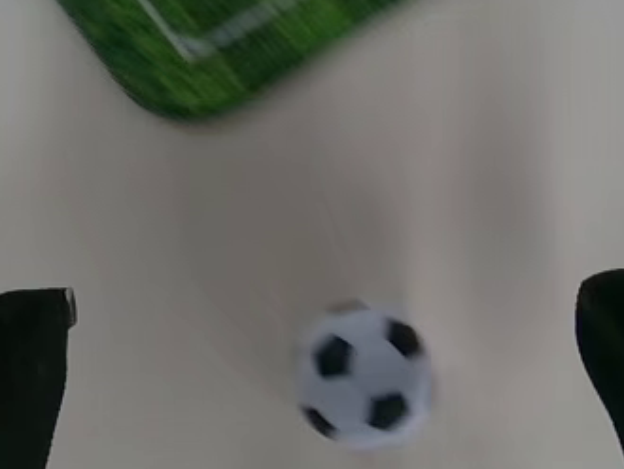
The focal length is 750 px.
Question: closer to camera: the ball seen at (362, 373) or the point at (140, 25)? Reply in plain English.
Answer: Pretty sure it's the ball seen at (362, 373).

Question: Please compute the straight-line distance between the point at (38, 195) and the ball seen at (362, 373). Reply in plain English.
Answer: 2.7 inches

Question: How far away does the point at (258, 125) sit from the point where this was shot? Reply in plain English.
Answer: About 5.8 inches.

Question: In the actual world, the point at (144, 25) is how far from the point at (258, 125)? Reply in plain English.
Answer: I'd say 1.2 inches.

